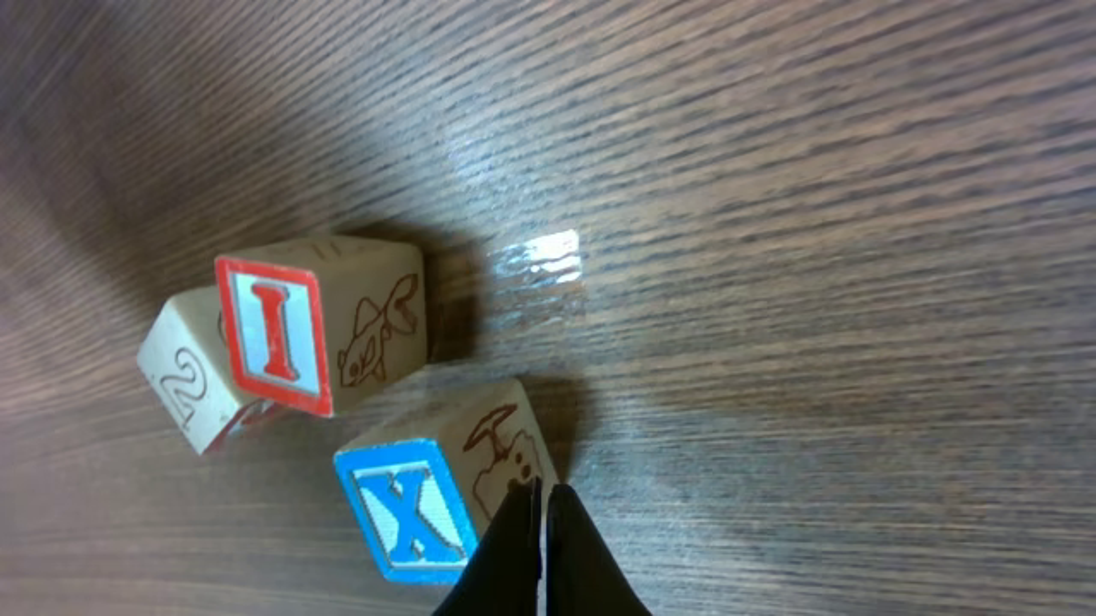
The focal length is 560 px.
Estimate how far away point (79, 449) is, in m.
0.240
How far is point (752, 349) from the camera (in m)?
0.099
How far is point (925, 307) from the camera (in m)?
0.085
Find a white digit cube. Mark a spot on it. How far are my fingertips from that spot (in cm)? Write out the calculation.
Where the fingertips would meet: pixel (541, 510), depth: about 9.5 cm
White digit cube: pixel (184, 353), depth: about 12.6 cm
Forward = object depth - fingertip depth = 12.6 - 9.5 = 3.1 cm
Right of the fingertips: about -8.2 cm
Down from the fingertips: about -2.4 cm
Straight-line distance = sqrt(forward^2 + right^2 + down^2) = sqrt(3.1^2 + (-8.2)^2 + (-2.4)^2) = 9.1 cm
